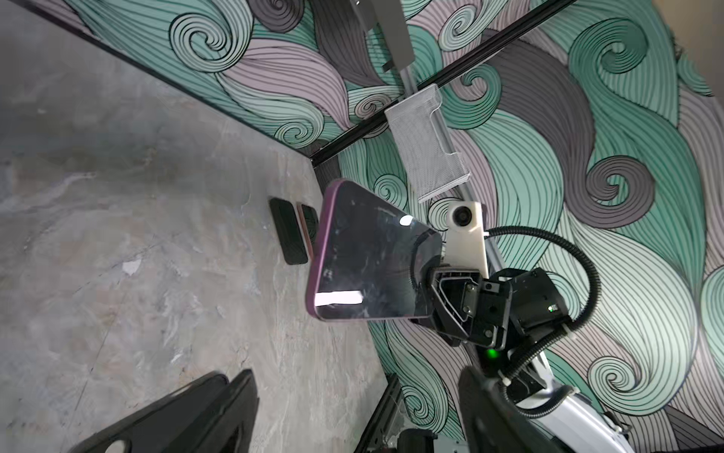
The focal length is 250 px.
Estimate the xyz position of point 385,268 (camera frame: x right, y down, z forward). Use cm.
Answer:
(1.9, 2.2, 16.7)

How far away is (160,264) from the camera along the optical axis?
1.060 feet

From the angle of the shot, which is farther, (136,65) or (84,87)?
(136,65)

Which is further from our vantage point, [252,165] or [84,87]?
[252,165]

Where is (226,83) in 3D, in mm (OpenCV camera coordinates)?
(-277, -298, 541)

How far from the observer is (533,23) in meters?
0.673

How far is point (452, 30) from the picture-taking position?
0.632m

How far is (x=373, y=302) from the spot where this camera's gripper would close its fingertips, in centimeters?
6.7

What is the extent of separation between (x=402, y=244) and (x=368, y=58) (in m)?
0.601

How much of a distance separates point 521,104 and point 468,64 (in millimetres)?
184

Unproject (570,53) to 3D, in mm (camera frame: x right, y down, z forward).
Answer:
(550, -432, 653)

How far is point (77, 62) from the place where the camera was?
33.0 cm

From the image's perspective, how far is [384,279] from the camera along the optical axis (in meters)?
0.167

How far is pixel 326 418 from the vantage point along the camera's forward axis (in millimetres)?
478

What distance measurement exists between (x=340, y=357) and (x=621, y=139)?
83.0 centimetres

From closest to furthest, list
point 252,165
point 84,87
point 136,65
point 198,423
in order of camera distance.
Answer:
1. point 198,423
2. point 84,87
3. point 136,65
4. point 252,165

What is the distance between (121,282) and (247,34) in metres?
0.441

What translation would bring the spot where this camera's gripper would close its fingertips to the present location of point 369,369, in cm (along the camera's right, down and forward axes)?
(3.5, 29.0, 58.7)

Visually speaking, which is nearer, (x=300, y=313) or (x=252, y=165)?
(x=300, y=313)

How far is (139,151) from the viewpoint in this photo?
14.03 inches

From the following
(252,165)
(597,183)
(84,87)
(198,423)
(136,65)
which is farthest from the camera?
(597,183)

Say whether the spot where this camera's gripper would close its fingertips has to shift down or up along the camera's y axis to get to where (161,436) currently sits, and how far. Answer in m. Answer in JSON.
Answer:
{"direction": "down", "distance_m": 0.146}

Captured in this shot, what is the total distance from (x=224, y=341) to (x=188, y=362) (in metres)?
0.053

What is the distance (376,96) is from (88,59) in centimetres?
61.5

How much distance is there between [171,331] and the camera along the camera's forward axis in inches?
12.11

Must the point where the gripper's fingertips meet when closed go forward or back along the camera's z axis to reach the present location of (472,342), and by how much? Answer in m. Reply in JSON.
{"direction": "forward", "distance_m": 0.146}

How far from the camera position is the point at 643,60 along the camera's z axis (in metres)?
0.599
